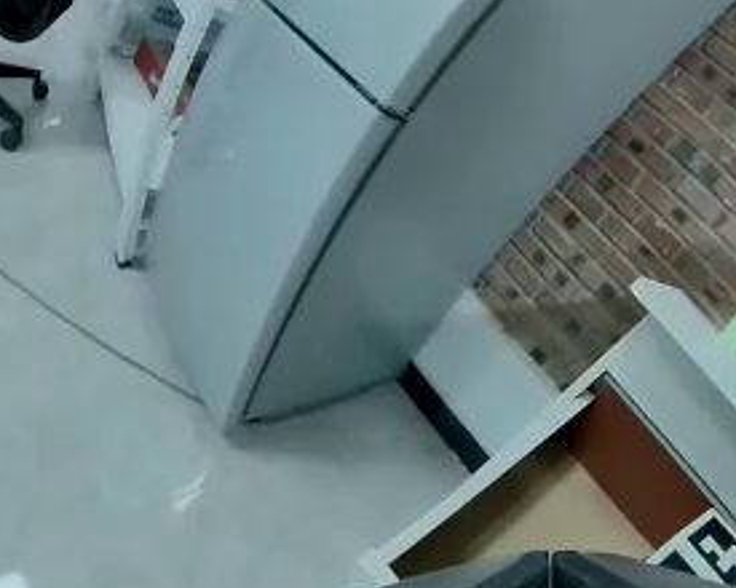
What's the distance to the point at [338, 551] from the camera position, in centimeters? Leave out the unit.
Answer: 78.2
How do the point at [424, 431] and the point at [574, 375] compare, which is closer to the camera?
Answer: point at [574, 375]
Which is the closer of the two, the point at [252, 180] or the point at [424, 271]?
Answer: point at [252, 180]
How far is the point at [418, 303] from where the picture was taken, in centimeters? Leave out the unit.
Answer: 97.4
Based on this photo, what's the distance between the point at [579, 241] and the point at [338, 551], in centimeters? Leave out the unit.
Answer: 90.7
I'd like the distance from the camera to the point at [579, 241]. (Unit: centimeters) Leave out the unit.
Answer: 91.2
